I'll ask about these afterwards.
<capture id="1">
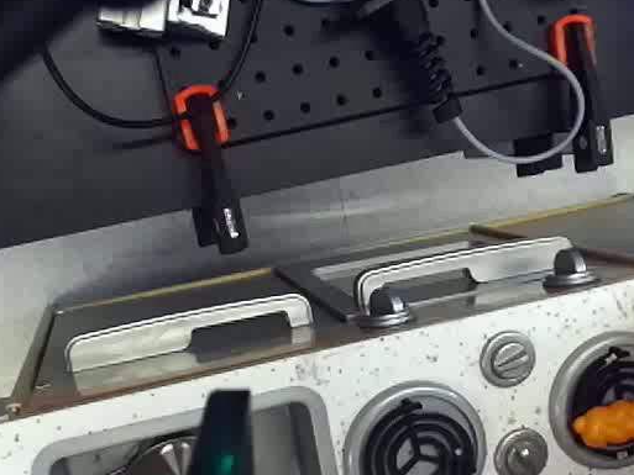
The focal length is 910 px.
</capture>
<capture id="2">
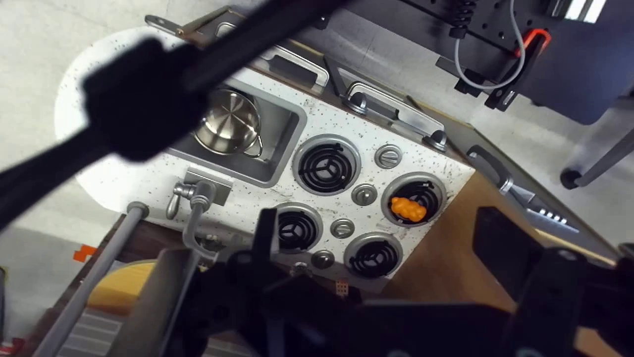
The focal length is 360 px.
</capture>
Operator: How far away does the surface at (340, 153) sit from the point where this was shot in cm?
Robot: ~70.0cm
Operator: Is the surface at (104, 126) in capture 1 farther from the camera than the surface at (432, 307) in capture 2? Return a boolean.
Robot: true
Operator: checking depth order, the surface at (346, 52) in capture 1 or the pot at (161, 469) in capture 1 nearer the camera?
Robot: the surface at (346, 52) in capture 1
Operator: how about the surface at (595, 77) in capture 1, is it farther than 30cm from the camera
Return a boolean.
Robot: true
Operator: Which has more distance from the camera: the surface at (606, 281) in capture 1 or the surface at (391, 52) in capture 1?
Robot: the surface at (606, 281) in capture 1
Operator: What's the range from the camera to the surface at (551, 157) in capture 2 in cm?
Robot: ~140.3cm
